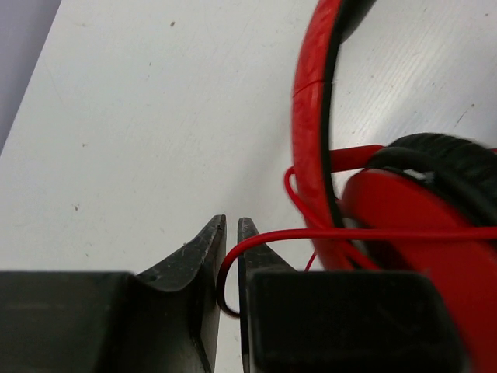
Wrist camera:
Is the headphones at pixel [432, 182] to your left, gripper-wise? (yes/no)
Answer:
No
